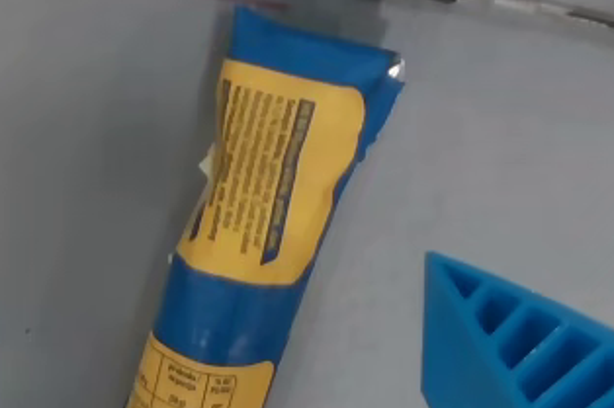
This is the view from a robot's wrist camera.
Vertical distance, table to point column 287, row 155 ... 2.9 cm.
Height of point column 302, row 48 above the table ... 2.2 cm.
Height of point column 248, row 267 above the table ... 3.1 cm.
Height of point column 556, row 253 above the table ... 0.0 cm.
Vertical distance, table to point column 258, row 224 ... 3.0 cm.
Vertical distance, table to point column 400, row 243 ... 0.0 cm.
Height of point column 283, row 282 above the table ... 2.9 cm.
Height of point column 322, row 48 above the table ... 2.3 cm.
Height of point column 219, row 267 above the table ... 3.1 cm.
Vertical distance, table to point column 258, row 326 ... 3.1 cm.
